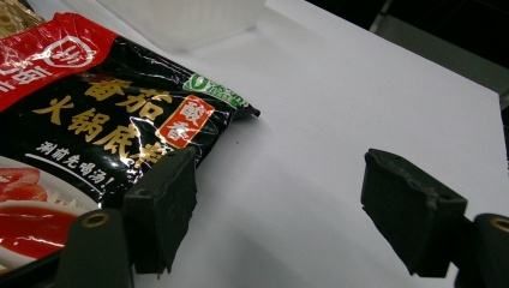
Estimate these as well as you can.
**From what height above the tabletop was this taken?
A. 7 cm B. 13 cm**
B

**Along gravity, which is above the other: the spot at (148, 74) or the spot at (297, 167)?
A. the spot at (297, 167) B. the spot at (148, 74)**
B

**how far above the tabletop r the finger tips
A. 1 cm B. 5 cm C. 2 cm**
B

